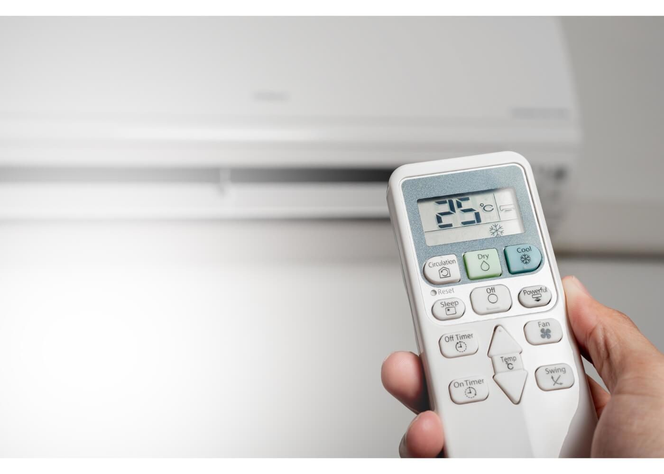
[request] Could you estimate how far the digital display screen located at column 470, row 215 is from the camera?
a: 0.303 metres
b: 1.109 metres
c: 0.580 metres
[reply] a
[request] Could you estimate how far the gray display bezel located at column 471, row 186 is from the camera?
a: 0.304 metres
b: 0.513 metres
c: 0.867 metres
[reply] a
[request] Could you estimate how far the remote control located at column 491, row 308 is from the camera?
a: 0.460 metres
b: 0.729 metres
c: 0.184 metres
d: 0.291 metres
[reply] d
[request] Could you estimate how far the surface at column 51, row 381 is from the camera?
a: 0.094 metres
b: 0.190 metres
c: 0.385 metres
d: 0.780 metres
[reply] c
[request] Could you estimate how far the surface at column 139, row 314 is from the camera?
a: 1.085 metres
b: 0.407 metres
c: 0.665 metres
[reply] b
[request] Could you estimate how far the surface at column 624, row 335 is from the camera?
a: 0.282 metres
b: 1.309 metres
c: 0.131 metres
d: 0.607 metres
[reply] a
